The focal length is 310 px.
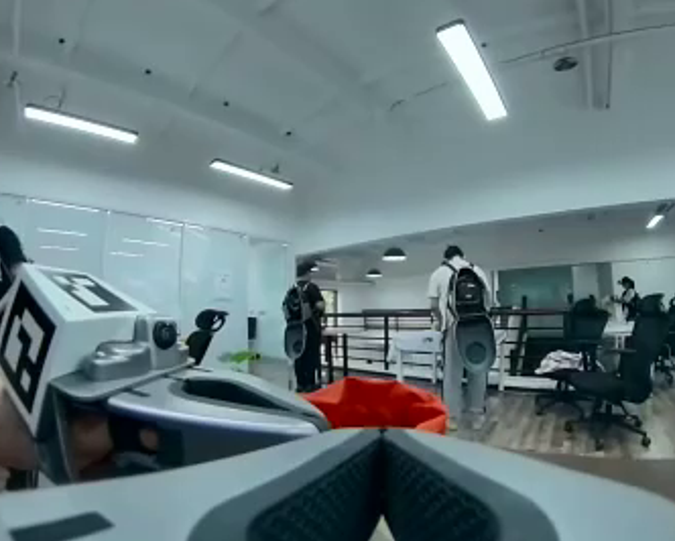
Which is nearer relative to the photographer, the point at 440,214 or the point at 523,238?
the point at 440,214

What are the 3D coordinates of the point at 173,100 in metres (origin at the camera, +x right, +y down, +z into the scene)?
(-2.087, -2.093, 3.439)

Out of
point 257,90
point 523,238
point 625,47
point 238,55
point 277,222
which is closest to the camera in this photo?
point 625,47

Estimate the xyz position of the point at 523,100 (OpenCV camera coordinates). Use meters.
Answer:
(2.164, -2.097, 3.007)

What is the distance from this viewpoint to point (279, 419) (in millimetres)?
132

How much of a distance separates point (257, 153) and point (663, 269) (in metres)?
6.900

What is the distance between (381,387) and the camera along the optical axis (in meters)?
0.401

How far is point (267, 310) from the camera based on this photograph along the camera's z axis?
5.664 m

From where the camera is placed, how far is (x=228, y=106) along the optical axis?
391.3cm

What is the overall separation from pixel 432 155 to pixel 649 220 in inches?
147.50

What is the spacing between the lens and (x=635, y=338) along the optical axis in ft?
5.424

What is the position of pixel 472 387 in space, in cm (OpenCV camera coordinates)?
(110.2, 97.9, 227.2)

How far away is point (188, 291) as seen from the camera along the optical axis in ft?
15.149

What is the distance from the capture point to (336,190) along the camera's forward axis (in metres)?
5.529

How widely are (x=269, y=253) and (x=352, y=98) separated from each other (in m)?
3.280

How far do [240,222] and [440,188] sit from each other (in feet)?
11.225

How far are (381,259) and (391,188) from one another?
1679 millimetres

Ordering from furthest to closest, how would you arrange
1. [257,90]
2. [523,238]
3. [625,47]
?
[523,238]
[257,90]
[625,47]

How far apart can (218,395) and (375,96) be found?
13.639ft

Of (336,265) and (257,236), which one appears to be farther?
(336,265)

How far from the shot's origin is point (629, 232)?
362.6 cm

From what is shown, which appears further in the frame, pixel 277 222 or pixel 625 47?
pixel 277 222

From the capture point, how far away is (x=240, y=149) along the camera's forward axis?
15.875 feet
